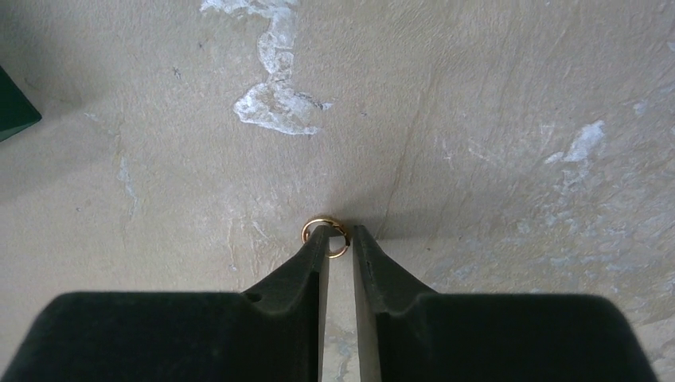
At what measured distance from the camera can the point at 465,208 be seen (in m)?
0.141

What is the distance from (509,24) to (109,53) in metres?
0.144

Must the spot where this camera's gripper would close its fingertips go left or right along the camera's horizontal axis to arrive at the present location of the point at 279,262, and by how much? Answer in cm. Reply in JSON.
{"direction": "left", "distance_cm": 2.9}

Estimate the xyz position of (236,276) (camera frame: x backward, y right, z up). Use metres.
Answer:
(-0.174, -0.054, -0.040)

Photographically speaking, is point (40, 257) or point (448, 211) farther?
point (40, 257)

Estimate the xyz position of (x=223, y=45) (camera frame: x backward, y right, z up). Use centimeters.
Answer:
(-12.3, -4.3, 5.4)

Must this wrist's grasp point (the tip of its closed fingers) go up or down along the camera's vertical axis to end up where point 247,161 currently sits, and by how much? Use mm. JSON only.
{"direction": "up", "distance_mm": 30}

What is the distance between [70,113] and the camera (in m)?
0.144

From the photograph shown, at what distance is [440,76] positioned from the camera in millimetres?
119

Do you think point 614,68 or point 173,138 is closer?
point 614,68

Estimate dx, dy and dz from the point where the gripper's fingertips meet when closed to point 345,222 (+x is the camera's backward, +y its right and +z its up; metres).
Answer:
(-0.001, 0.002, 0.004)

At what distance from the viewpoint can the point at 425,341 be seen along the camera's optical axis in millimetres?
37

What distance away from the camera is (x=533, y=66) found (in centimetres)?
11.3

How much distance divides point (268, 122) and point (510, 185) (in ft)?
0.319

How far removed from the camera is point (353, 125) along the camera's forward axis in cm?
13.1

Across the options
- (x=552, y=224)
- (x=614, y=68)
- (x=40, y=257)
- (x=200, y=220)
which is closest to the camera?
(x=614, y=68)

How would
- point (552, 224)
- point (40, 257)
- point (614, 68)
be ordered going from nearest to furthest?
1. point (614, 68)
2. point (552, 224)
3. point (40, 257)

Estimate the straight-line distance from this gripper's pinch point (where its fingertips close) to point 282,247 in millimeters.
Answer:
31

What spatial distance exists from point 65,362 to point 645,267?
7.39 inches

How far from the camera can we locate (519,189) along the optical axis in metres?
0.134

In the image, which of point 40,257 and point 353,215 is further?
point 40,257

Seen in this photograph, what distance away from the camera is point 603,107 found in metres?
0.116

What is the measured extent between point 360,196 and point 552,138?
0.074 metres

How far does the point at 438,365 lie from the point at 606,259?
149mm

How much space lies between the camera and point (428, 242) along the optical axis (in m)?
0.150

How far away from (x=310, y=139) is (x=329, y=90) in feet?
0.067

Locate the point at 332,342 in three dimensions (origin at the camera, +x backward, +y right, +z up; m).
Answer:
(-0.187, -0.006, -0.079)
